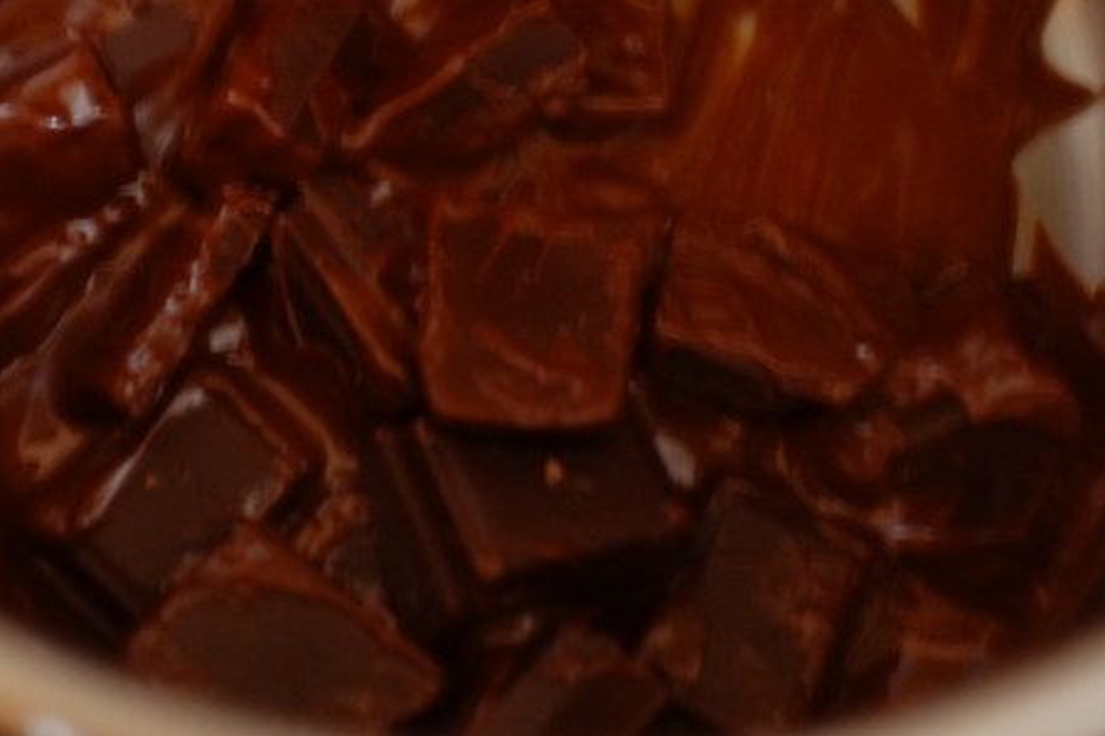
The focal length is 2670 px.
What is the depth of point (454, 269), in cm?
23.2
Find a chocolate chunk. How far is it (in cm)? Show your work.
Position in the image: (281, 641)
Edge pixels: (161, 606), (439, 690)
Span in pixels = √((439 - 161)² + (690 - 606)²) = 290 px
Physical span ≈ 2.3 cm
Depth = focal length × physical span / span in pixels = 2670 × 2.3 / 290 = 21.2 cm
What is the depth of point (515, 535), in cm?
22.2
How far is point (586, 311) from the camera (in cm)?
23.1
